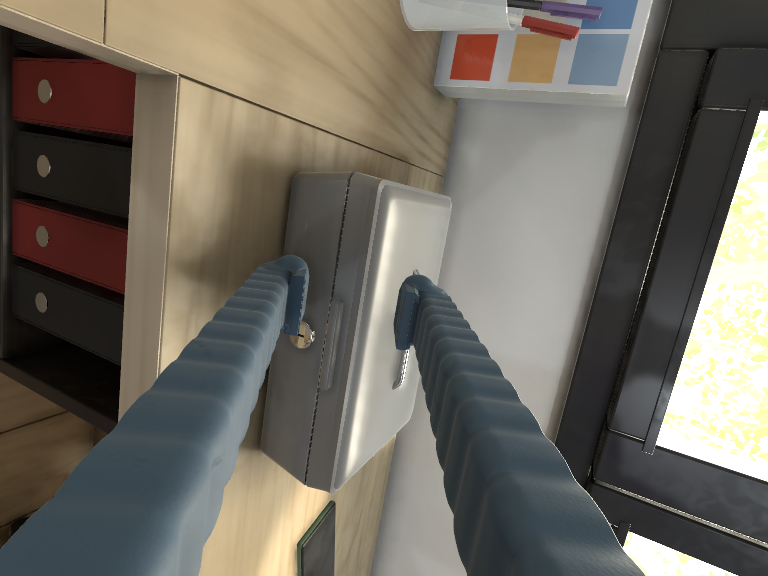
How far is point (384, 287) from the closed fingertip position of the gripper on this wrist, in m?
0.037

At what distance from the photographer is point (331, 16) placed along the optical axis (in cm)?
33.2

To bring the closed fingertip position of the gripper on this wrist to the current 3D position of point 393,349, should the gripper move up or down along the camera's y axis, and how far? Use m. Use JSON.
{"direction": "down", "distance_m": 0.044}

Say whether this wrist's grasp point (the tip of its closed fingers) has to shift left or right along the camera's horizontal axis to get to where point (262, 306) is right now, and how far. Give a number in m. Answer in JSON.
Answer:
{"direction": "left", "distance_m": 0.032}

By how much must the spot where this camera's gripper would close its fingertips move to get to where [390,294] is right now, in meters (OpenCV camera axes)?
(0.027, -0.004, 0.042)

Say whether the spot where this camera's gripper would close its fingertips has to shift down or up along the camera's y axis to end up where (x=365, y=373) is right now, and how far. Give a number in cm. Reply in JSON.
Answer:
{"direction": "down", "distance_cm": 5.6}

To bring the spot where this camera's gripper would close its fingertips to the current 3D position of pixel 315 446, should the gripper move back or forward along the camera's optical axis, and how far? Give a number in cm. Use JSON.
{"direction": "forward", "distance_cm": 4.0}

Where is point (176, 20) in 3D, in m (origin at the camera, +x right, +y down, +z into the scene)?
(-0.106, -0.136, 0.225)

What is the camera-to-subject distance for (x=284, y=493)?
435mm

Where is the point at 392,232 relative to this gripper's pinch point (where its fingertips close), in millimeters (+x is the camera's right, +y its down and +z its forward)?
(28, -50, 18)

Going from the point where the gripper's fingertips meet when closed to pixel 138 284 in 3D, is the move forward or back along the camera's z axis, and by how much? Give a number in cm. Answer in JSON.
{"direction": "back", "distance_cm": 3.8}

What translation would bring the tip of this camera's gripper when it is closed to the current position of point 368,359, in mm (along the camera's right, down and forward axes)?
(10, 45, 33)

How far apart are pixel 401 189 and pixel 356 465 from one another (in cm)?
22.5

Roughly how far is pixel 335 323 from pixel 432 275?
143 mm

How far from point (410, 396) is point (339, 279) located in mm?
190

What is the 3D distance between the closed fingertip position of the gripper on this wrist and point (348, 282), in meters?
0.018

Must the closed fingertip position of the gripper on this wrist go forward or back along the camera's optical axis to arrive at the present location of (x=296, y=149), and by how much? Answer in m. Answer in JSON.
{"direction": "forward", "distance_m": 0.029}

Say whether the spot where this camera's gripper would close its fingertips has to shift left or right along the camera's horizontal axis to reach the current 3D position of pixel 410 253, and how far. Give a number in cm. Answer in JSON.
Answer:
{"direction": "right", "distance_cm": 4.4}

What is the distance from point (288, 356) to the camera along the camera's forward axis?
13.71 inches

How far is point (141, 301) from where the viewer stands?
26.5 centimetres
